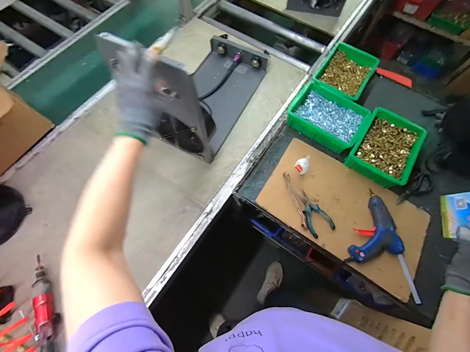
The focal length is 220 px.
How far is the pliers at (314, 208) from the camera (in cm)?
67.9
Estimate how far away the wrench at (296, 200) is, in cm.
69.4
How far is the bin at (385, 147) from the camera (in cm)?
73.3
